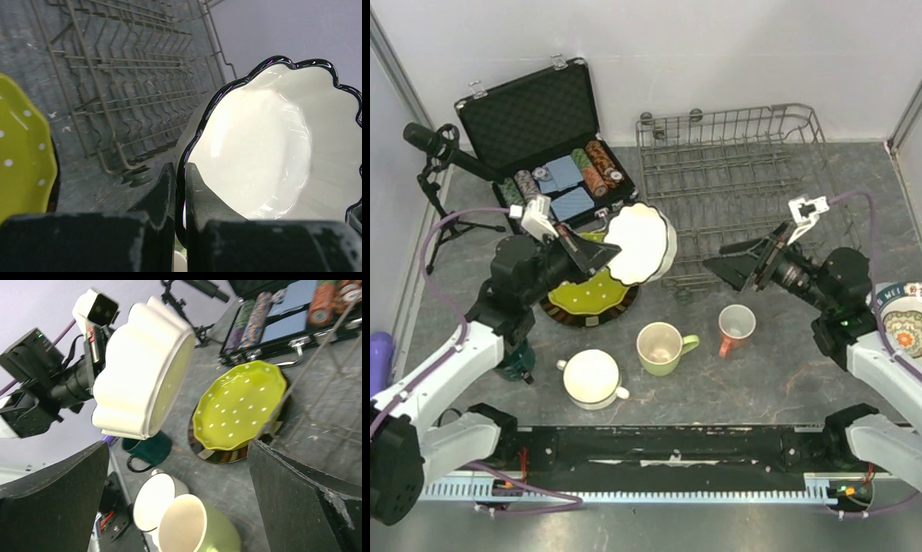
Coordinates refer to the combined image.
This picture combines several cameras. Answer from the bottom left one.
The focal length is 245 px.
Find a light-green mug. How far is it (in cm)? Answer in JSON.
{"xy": [196, 526], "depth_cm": 35.0}
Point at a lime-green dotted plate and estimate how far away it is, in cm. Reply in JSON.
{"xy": [238, 407], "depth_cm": 46.1}
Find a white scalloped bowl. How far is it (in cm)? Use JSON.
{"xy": [139, 375], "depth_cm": 19.0}
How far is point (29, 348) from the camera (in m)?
0.316
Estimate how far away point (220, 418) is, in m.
0.481
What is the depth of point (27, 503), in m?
0.070
